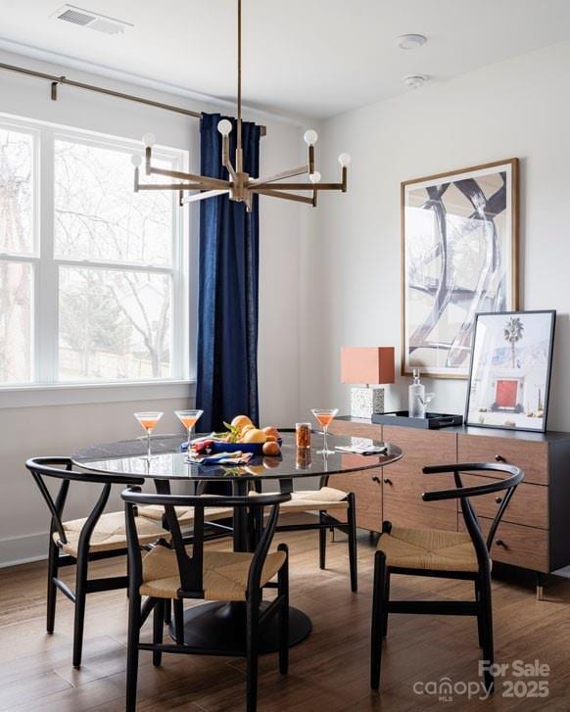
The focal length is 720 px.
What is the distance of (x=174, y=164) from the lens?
15.5 ft

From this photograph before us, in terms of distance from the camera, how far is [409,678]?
2.59 meters

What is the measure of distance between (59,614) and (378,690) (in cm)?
152

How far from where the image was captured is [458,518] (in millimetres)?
3738

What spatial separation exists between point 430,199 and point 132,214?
6.05 ft

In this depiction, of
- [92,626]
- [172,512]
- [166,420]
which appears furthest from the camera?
[166,420]

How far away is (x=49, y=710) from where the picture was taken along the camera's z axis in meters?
2.37

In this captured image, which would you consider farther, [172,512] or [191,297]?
[191,297]

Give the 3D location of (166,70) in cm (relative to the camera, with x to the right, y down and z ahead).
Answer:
(-70, -168, 427)

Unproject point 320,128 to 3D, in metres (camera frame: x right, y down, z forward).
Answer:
(0.26, -1.64, 5.22)

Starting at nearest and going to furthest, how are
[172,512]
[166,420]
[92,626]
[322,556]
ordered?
1. [172,512]
2. [92,626]
3. [322,556]
4. [166,420]

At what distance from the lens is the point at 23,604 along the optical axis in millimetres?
3342

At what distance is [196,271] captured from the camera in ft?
15.6

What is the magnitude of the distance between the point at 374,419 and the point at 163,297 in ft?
5.16

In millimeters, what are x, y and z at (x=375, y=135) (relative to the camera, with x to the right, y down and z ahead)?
(603, -1466, 4824)

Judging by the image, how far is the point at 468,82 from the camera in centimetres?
424

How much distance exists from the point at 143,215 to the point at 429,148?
6.00 feet

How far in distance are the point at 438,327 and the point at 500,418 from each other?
2.40 feet

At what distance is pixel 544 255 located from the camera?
3.88 metres

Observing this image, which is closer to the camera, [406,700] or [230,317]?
[406,700]

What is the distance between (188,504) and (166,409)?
7.97 feet

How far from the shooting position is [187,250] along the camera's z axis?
185 inches

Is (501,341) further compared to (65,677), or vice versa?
(501,341)
